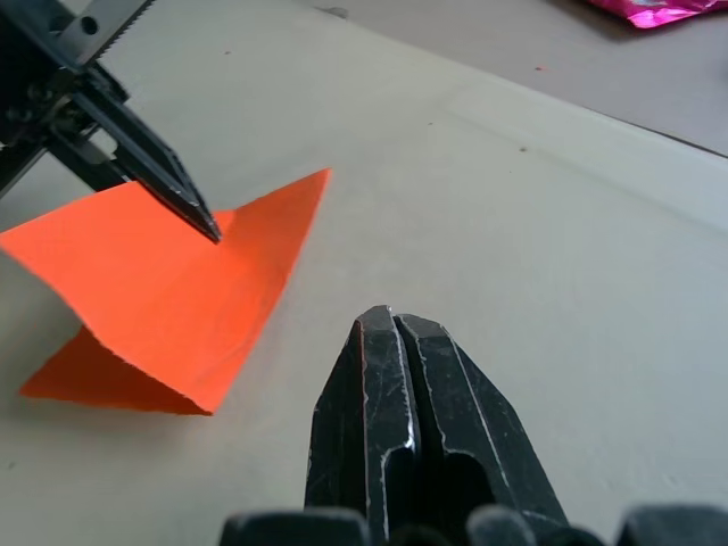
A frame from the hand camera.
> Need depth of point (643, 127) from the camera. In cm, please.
23.6 cm.
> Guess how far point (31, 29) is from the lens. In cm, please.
Close to 14.4 cm.
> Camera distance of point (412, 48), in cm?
I'd estimate 30.5 cm.
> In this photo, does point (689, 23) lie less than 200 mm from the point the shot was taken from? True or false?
false
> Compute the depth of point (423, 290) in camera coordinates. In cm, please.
Depth: 17.9 cm.
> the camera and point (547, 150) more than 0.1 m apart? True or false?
true
